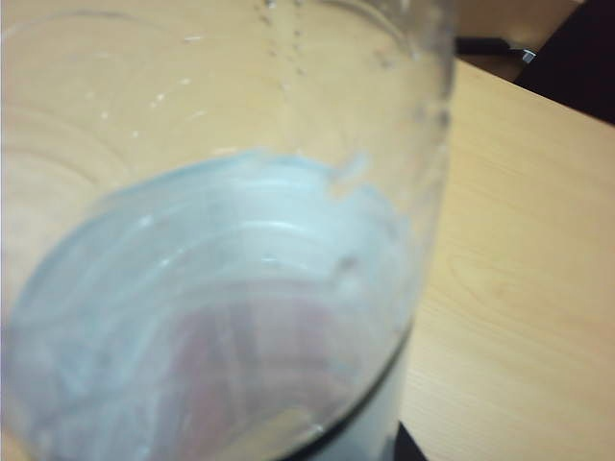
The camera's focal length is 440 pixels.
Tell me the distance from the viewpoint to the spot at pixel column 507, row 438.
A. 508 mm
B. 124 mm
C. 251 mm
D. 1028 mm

C.

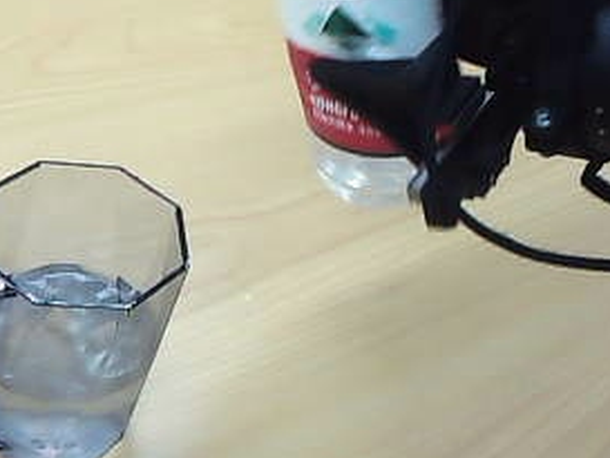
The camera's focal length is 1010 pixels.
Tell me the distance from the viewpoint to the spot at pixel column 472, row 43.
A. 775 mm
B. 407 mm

B.

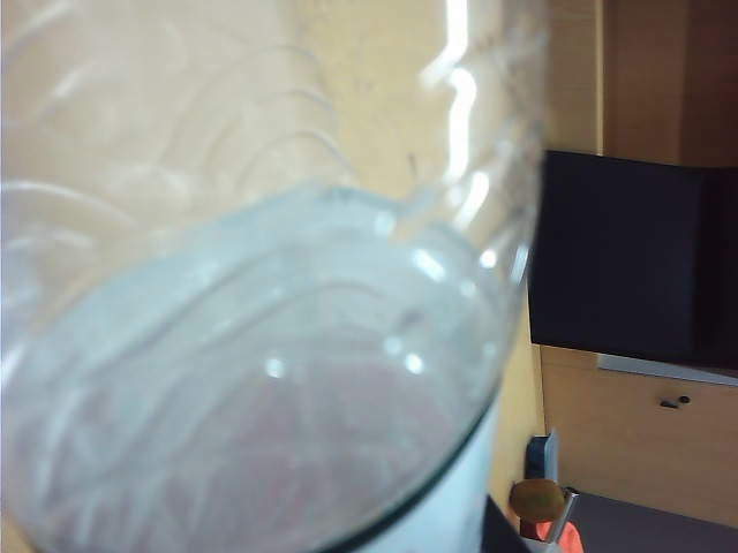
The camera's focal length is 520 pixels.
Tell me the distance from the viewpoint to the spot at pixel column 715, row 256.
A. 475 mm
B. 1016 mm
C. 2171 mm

B.

